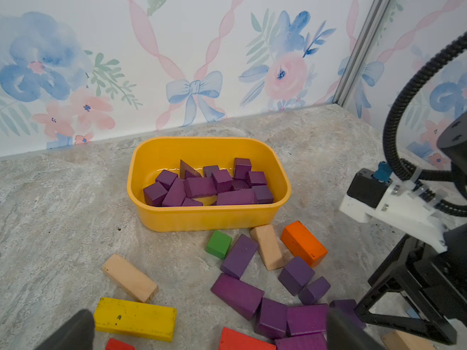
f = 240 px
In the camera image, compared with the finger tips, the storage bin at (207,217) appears higher.
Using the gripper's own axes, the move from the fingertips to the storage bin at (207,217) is 0.5cm to the left, 10.9cm down and 21.9cm forward.
